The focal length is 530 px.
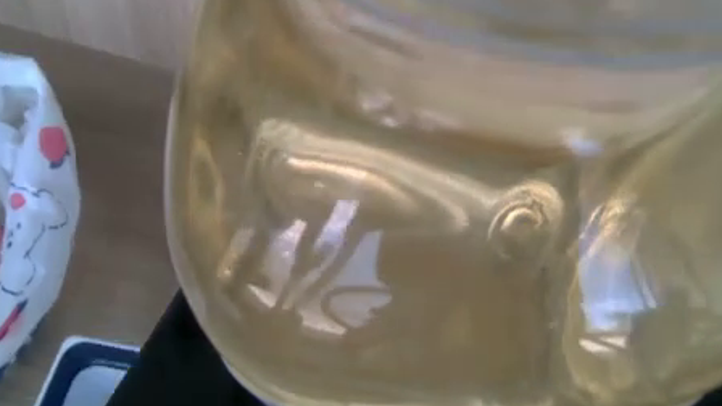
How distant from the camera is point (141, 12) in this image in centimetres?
51.7

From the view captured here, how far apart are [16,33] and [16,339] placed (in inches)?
15.86

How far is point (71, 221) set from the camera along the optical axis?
1.202 ft

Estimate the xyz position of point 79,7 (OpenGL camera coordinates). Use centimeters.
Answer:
(-28.3, 19.7, -53.1)

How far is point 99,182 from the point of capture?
1.522ft

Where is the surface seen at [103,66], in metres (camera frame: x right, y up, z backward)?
(-0.274, 0.145, -0.564)

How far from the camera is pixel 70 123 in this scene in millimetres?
503

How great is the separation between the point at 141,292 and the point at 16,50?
341 millimetres

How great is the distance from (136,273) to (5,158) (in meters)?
0.141

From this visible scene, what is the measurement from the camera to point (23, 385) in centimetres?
35.2

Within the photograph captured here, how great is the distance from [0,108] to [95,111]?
110mm

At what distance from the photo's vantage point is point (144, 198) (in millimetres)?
462

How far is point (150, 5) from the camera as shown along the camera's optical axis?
508mm

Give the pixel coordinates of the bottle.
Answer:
(502,239)

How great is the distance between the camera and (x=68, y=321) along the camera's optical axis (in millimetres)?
383

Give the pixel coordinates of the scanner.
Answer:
(82, 400)
